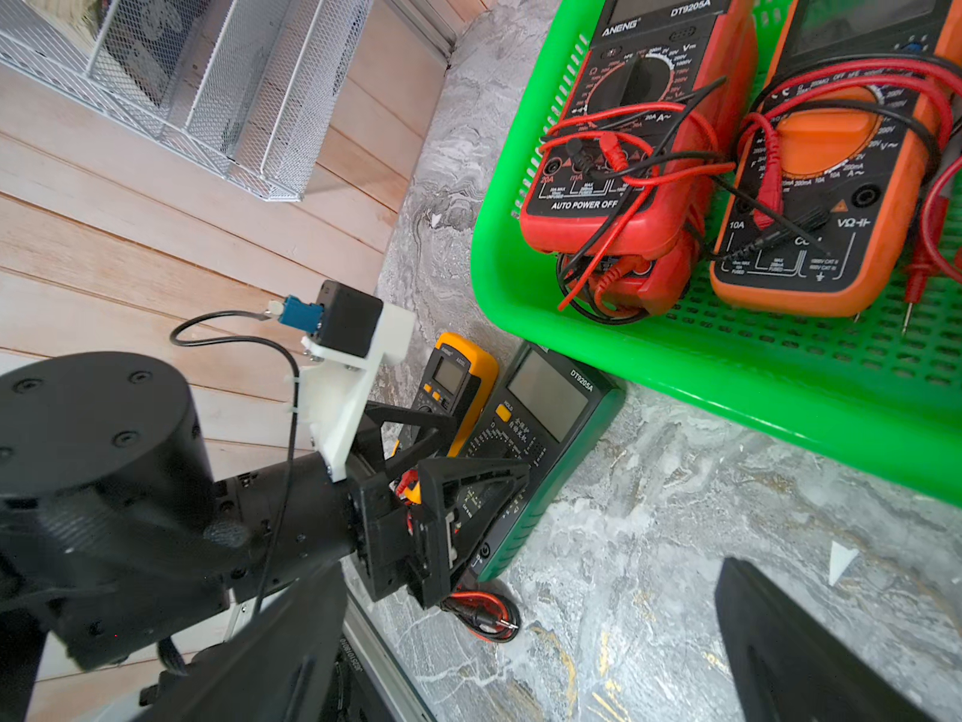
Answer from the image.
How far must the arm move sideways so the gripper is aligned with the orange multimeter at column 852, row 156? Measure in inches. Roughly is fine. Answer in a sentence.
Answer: Lining my fingers up with the orange multimeter at column 852, row 156 takes a sideways move of 6 in right.
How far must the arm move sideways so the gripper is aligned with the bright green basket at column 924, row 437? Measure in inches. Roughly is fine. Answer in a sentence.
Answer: Lining my fingers up with the bright green basket at column 924, row 437 takes a sideways move of 4 in right.
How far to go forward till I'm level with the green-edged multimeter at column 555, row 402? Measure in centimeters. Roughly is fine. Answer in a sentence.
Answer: The green-edged multimeter at column 555, row 402 lies ahead of the gripper tips, along the gripper axis, by 18 cm.
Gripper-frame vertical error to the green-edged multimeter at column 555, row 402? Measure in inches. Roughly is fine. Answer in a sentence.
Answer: The up/down offset of the green-edged multimeter at column 555, row 402 from the tool axis, in the end effector's frame, is 3 in down.
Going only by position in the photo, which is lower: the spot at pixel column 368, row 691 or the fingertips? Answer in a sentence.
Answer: The spot at pixel column 368, row 691 is lower in the photo.
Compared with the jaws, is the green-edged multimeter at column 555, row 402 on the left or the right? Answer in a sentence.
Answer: In this image, the green-edged multimeter at column 555, row 402 sits on the gripper's right.
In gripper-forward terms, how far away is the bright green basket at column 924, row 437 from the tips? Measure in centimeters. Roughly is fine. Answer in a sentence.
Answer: To be level with the bright green basket at column 924, row 437, the gripper must still advance 3 cm.
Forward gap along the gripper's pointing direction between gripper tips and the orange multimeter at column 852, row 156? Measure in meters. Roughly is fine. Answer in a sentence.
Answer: To be level with the orange multimeter at column 852, row 156, the gripper must still advance 0.14 m.
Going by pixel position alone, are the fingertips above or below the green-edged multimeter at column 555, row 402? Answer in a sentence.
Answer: In the 2D image, the fingertips are below the green-edged multimeter at column 555, row 402.
